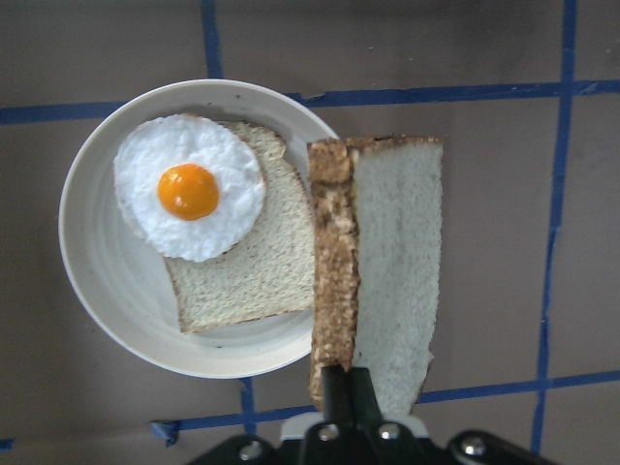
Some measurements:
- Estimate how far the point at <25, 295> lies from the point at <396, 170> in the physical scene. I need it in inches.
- 11.2 in
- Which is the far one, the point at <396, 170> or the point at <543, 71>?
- the point at <543, 71>
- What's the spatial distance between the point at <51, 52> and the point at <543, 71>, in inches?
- 12.8 in
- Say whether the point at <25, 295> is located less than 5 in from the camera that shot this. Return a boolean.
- false
